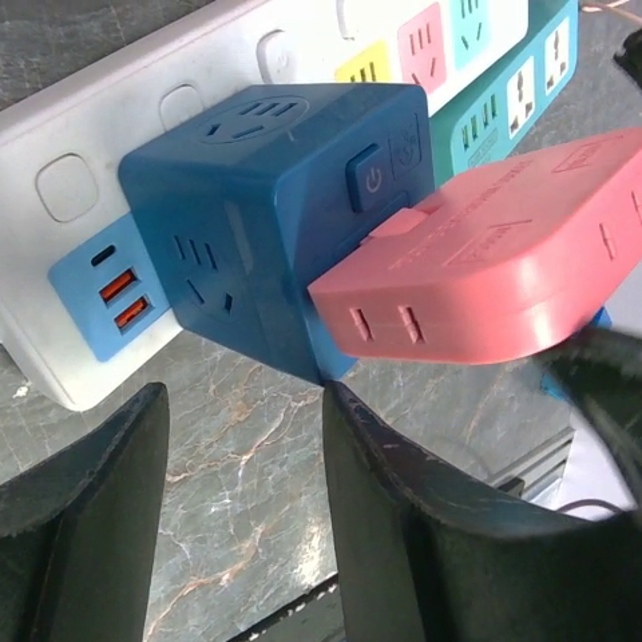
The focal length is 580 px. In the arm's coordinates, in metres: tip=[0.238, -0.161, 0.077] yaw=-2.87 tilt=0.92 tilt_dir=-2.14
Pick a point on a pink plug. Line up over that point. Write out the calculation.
Pink plug: at (490, 268)
Spot straight below the gripper: (147, 353)
Gap right in the image ~ -0.003 m
Gap up in the image ~ 0.044 m
Image right, in the arm's axes = (cos(yaw), sin(yaw)) = (cos(-2.87), sin(-2.87)) = (-0.963, -0.268)
Image up, in the arm's axes = (-sin(yaw), cos(yaw)) = (0.268, -0.963)
Move = gap right * image right + gap up * image up = -0.003 * (-0.963, -0.268) + 0.044 * (0.268, -0.963) = (0.015, -0.042) m
Target = tip + move = (0.238, -0.161) + (0.015, -0.042) = (0.253, -0.203) m
Length of the move = sqrt(0.015**2 + (-0.042)**2) = 0.045 m
Lined up before moving (within 0.02 m)? 0.045 >= 0.02, so no
